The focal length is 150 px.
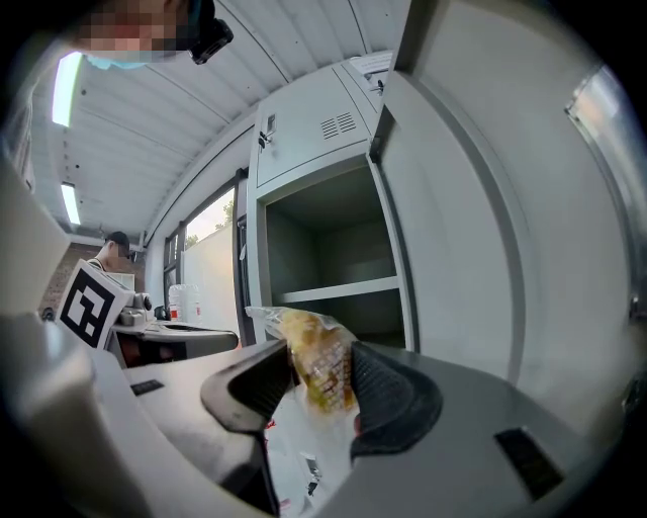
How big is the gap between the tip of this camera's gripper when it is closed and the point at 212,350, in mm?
121

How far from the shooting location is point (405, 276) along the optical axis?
18.2 centimetres

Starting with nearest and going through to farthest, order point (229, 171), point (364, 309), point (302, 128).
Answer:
point (302, 128) < point (364, 309) < point (229, 171)

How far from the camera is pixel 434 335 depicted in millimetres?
140

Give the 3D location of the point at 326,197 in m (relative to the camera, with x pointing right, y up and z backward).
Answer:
(0.006, 0.169, -0.376)

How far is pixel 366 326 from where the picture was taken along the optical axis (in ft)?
1.889

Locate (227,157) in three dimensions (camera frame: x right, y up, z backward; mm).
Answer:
(-1009, 1116, -1261)

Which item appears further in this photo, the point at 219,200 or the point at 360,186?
the point at 219,200

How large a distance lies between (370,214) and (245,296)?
1214 millimetres

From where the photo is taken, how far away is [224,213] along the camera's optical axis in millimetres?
1569

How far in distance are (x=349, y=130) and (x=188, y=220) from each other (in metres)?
2.943

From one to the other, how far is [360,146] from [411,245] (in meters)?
0.194

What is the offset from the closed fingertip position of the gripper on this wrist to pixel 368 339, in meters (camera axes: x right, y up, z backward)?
(0.171, -0.226, -0.408)

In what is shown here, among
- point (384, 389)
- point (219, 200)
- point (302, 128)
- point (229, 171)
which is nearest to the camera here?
point (384, 389)

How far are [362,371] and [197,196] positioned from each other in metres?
2.594

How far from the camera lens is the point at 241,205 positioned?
4.556 feet

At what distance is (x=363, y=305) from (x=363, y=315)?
0.136 ft

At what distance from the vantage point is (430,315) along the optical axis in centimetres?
14.8

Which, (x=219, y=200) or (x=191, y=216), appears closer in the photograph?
(x=219, y=200)

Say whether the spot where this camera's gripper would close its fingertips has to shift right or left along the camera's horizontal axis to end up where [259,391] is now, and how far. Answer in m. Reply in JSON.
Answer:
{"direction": "left", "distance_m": 0.025}

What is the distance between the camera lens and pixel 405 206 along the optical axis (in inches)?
6.78

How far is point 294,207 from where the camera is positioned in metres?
0.409

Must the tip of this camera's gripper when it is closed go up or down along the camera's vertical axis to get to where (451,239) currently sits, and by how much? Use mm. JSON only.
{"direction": "up", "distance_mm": 72}

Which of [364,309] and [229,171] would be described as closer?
[364,309]

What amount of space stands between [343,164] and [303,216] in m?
0.252

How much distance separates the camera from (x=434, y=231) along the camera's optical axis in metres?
0.125

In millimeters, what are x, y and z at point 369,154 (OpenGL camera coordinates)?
(73, 175, -209)
